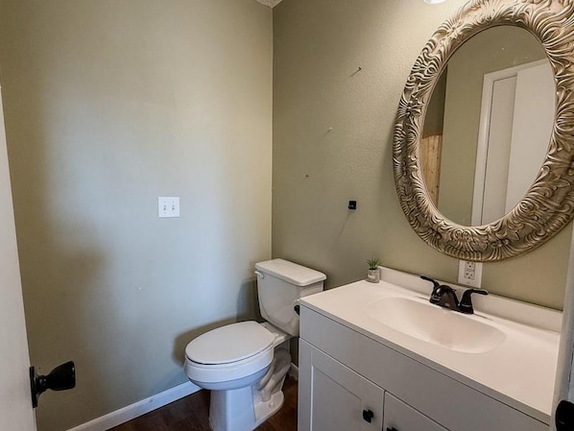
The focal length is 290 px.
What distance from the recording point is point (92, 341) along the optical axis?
1436 millimetres

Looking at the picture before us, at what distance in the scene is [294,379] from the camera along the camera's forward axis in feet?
6.19

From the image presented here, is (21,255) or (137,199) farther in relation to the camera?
(137,199)

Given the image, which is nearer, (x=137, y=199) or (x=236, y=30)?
(x=137, y=199)

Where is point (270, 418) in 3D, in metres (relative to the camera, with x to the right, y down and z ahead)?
(-0.09, 1.14, 1.60)

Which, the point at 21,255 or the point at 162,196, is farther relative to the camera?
the point at 162,196

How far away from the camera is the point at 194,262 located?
173 centimetres

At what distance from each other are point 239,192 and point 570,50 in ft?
5.14

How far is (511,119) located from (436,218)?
0.41 m

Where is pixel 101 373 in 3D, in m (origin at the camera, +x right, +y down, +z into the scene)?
(-0.96, 0.82, 1.47)

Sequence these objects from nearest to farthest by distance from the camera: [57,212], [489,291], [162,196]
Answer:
1. [489,291]
2. [57,212]
3. [162,196]

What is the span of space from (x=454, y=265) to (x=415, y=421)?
1.95ft

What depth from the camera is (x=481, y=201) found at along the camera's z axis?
1.07m

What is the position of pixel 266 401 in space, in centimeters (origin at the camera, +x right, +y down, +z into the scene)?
(-12, 107, 164)

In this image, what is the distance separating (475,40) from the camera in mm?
1059

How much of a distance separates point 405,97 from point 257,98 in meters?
1.01

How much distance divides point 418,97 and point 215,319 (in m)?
1.65

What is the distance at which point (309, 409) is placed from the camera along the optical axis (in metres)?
1.15

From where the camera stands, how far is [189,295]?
1.72m

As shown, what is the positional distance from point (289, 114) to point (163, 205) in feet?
3.12

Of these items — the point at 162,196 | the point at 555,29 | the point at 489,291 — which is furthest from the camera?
the point at 162,196

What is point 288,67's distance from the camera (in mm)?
1843

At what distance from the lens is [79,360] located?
1.40 m
